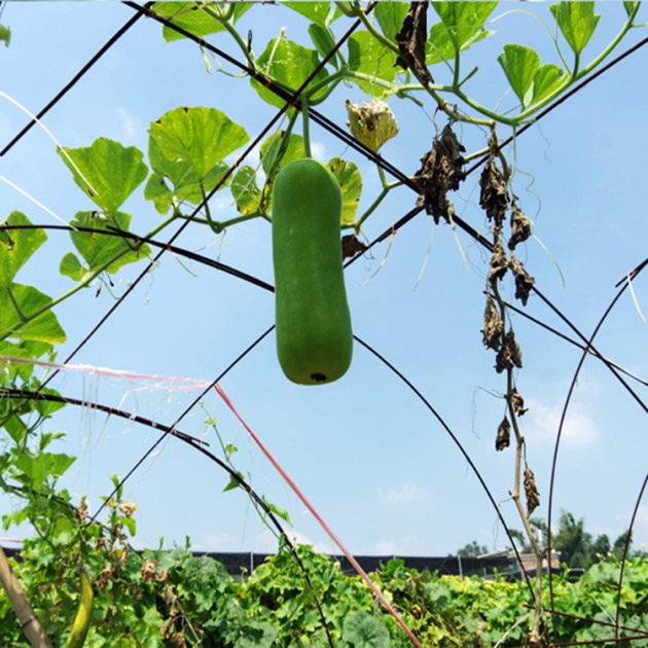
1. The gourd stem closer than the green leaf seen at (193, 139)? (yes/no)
Yes
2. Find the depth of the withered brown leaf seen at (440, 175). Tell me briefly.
I'd estimate 5.5 ft.
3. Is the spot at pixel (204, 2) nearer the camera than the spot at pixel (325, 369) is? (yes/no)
No
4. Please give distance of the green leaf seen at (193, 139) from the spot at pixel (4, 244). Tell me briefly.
I'd say 1.7 ft.
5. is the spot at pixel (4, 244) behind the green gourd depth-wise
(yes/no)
Yes
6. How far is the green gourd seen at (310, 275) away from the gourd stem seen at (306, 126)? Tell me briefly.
Roughly 0.9 ft in a straight line.
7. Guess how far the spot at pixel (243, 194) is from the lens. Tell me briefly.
7.2 ft, roughly.
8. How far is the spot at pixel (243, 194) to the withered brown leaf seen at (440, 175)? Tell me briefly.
Around 2.0 ft, point to point.
